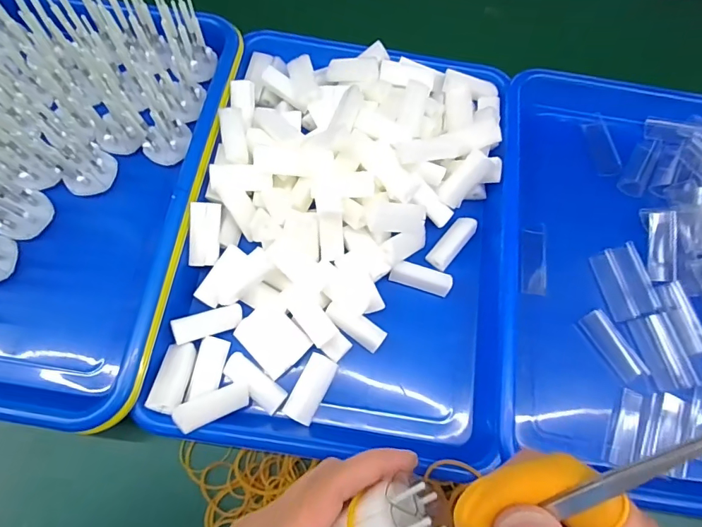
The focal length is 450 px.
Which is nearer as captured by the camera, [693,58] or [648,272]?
[648,272]

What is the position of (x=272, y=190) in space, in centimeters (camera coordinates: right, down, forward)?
(-6.0, -5.6, 34.0)

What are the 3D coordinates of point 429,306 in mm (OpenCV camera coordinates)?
(60, 33, 342)

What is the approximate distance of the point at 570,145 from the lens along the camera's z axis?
0.392 metres

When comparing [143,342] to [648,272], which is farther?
[648,272]

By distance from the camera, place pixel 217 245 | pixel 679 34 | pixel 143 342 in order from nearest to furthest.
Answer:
pixel 143 342
pixel 217 245
pixel 679 34

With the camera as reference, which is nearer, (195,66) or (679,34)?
(195,66)

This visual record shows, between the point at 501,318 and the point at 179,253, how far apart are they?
8.99 inches

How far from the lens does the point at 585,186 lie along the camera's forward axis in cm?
37.9

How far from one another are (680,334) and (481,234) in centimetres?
15.8

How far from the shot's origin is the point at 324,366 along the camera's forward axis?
311 mm

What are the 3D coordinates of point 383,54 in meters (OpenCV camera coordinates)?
(0.027, -0.177, 0.378)

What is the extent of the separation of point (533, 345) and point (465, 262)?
0.079 meters

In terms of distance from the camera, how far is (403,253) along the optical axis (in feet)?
1.089

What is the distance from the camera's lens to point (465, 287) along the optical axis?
0.347 metres

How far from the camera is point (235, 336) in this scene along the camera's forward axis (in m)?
0.313

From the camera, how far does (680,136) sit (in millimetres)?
383

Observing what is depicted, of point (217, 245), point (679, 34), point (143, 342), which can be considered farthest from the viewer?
point (679, 34)

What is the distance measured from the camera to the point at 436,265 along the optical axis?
1.124ft

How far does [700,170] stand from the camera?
1.213 ft

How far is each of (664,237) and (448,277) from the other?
0.176 meters

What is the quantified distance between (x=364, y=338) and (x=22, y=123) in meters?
0.303

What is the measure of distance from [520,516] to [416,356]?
0.186m
